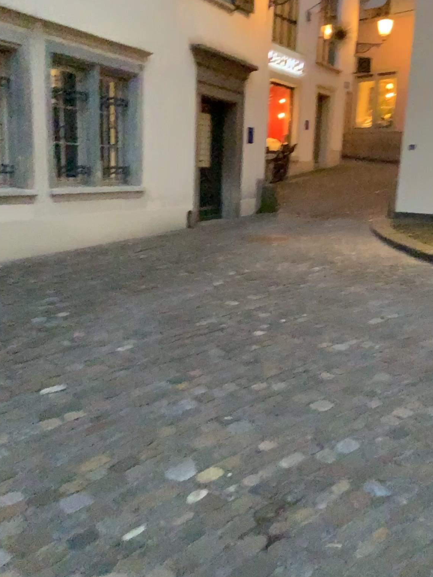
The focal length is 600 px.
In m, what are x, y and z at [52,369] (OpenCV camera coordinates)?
(-0.90, 0.45, 3.33)

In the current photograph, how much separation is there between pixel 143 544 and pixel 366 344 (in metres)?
2.29

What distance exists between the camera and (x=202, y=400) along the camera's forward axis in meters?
2.95

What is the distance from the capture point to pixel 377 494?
2170 millimetres

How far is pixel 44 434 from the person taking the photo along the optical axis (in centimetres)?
258

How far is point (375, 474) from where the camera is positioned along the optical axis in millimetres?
2300

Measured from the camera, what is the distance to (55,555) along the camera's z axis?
1838 millimetres

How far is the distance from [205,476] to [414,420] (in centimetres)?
108

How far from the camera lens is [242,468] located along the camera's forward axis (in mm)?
2344

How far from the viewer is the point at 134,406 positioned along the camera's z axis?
2872 millimetres

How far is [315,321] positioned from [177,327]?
3.26ft

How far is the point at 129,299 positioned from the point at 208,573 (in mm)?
3232

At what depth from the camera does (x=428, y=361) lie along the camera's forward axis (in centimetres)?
353

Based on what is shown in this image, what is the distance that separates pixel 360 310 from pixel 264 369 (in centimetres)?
152

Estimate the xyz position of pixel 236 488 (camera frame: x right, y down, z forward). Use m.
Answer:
(0.07, 0.74, 2.21)

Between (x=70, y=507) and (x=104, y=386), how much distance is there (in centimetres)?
106

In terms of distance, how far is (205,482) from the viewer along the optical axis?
7.35 ft

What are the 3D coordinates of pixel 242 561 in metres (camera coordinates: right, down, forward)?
(0.08, 0.83, 1.81)
